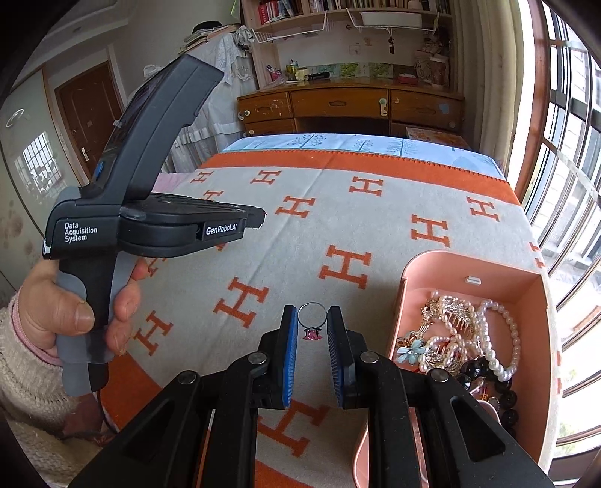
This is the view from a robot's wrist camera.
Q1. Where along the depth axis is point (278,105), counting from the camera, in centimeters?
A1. 101.3 cm

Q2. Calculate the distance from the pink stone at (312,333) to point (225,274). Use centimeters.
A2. 11.7 cm

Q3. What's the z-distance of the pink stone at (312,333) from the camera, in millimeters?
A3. 180 mm

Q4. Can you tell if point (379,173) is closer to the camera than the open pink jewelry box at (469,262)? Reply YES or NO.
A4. NO

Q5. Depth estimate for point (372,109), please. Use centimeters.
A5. 87.4 cm

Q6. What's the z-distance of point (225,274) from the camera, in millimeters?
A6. 238 mm

